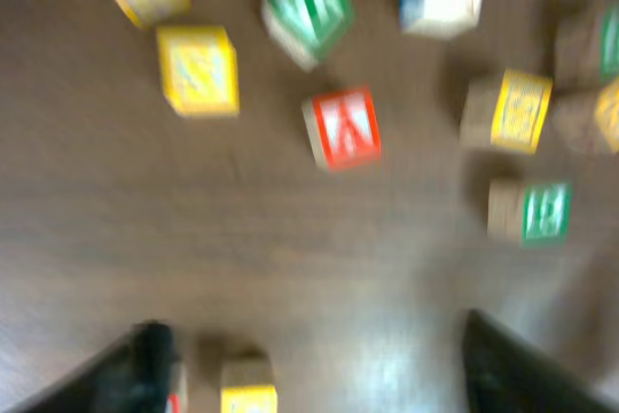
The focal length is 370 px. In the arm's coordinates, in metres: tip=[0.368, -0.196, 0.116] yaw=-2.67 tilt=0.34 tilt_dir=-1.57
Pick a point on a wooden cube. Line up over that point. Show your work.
Wooden cube: pixel (506, 108)
Going straight down, the gripper lands at: (268, 230)
Offset right in the image ~ 0.124 m
Offset up in the image ~ 0.071 m
Image right, in the arm's axes = (cos(yaw), sin(yaw)) = (cos(-2.67), sin(-2.67)) = (-0.891, -0.454)
Image up, in the arm's axes = (-sin(yaw), cos(yaw)) = (0.454, -0.891)
Move = offset right * image right + offset up * image up = 0.124 * (-0.891, -0.454) + 0.071 * (0.454, -0.891) = (-0.078, -0.120) m
Goal = tip + move = (0.368, -0.196) + (-0.078, -0.120) = (0.290, -0.316) m
Length of the move = sqrt((-0.078)**2 + (-0.120)**2) = 0.143 m
Lined up to begin with (within 0.02 m)? 0.143 >= 0.02, so no
